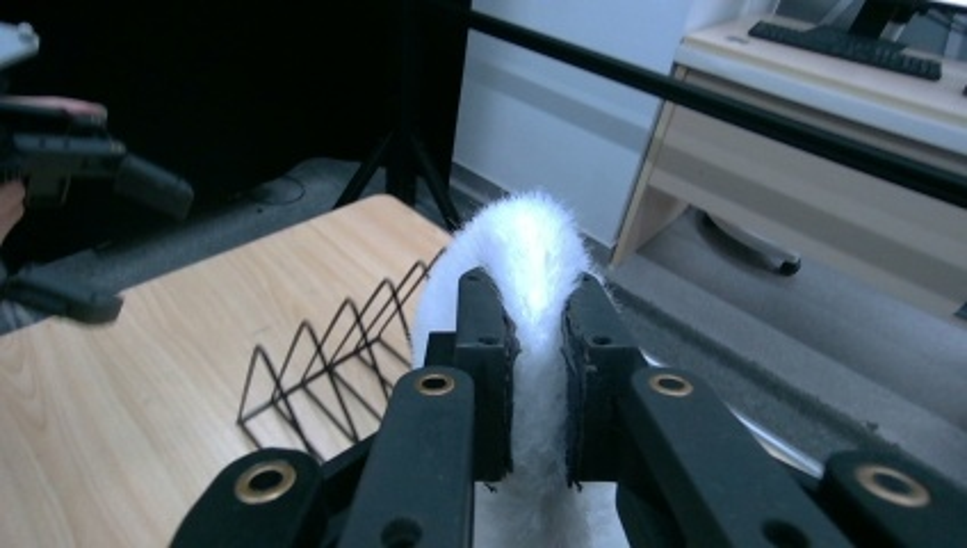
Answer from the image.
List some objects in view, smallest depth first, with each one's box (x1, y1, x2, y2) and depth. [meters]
- wooden desk: [0, 196, 449, 548]; 0.421 m
- black wire rack: [237, 258, 436, 461]; 0.479 m
- wooden desk: [611, 18, 967, 324]; 1.110 m
- black keyboard: [748, 21, 942, 80]; 1.256 m
- black tripod stand: [333, 0, 461, 231]; 1.675 m

